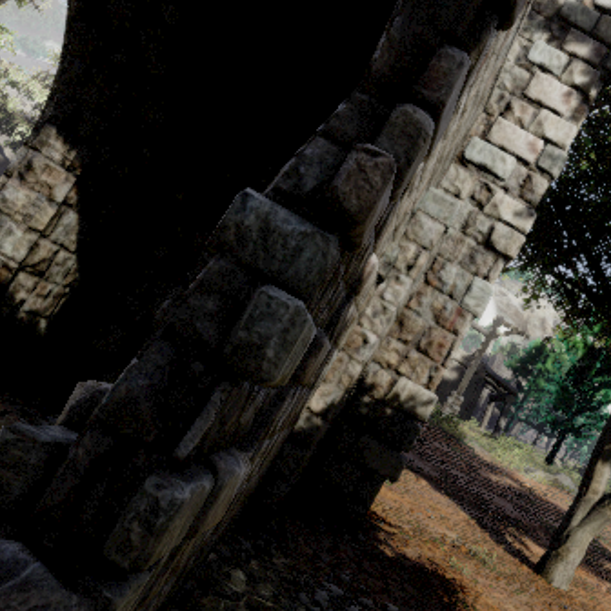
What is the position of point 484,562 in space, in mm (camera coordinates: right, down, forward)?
(2606, 3713, 7931)

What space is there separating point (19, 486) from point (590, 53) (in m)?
8.57

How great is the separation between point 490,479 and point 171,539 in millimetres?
13694

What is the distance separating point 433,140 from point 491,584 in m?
6.08

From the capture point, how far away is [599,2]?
7949mm

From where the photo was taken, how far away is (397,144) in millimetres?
2951

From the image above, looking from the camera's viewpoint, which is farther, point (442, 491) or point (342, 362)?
point (442, 491)

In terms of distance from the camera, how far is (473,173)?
306 inches

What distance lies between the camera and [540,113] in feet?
25.4

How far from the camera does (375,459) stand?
7.20 m

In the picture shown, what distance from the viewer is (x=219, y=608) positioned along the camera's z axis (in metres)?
4.26

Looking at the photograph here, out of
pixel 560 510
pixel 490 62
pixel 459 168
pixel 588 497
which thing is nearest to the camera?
pixel 490 62

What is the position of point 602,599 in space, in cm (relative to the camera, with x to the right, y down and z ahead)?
(480, 473, 859)

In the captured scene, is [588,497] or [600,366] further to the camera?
[600,366]

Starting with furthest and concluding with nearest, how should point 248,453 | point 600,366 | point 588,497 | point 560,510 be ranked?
point 600,366
point 560,510
point 588,497
point 248,453

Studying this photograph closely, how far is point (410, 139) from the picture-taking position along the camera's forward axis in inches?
116

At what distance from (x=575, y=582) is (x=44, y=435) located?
9244 mm

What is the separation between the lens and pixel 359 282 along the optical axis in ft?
15.2

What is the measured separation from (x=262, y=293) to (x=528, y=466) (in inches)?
728

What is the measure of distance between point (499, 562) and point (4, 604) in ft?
25.9

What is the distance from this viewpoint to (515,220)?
7554 mm

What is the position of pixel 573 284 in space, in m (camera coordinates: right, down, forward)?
(5.01, -0.39, 10.27)

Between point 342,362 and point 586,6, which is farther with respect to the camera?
point 586,6
